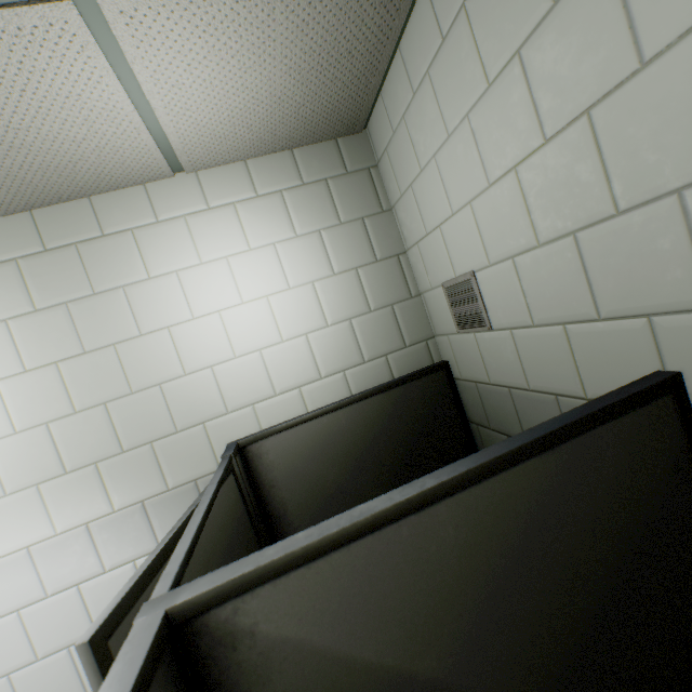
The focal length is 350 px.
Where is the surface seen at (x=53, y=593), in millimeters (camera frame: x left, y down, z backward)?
(1333, 1126, -1577)

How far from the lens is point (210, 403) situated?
1.72 m

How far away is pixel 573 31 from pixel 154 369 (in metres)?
1.88

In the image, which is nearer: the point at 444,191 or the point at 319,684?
the point at 319,684

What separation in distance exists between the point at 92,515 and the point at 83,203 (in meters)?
1.46

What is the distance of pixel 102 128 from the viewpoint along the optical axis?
1.26 meters

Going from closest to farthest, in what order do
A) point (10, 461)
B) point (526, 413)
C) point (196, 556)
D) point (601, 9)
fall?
point (601, 9) < point (196, 556) < point (526, 413) < point (10, 461)

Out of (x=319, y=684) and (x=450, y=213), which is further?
(x=450, y=213)

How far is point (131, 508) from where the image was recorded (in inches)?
64.7

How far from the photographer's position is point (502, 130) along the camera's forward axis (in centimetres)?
104

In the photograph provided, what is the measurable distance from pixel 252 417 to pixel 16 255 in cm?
129

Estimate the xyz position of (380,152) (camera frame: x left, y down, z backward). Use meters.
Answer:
(-0.18, -1.02, -1.83)

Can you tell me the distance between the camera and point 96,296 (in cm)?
163

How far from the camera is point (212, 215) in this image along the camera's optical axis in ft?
5.69

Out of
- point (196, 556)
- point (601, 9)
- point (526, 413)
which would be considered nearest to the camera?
point (601, 9)

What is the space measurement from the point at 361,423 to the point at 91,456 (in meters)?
1.28

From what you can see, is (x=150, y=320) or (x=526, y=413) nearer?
(x=526, y=413)

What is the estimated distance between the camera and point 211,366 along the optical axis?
1723 mm

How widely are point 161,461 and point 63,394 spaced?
1.76 feet

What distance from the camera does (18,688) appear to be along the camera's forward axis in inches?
60.9

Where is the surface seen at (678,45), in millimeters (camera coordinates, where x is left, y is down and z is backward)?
(-596, -538, -620)

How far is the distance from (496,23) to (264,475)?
185 cm

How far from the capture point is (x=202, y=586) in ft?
1.96
